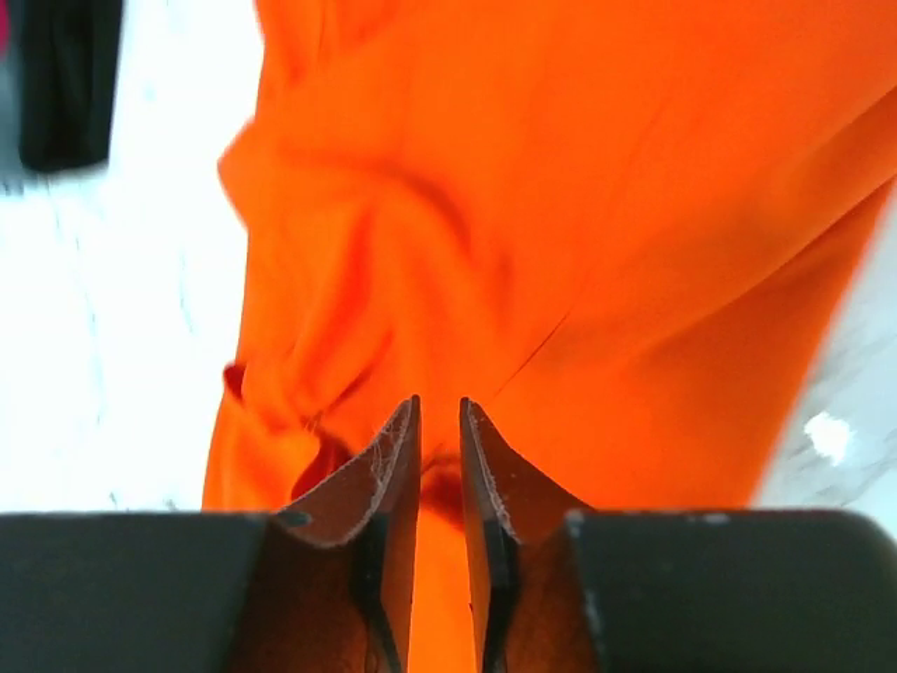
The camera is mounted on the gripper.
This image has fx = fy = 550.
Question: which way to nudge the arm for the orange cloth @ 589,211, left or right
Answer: I'd say right.

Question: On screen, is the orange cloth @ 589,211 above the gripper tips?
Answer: Yes.

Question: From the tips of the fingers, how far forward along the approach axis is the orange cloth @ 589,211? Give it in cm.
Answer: 5.7 centimetres in the pointing direction.

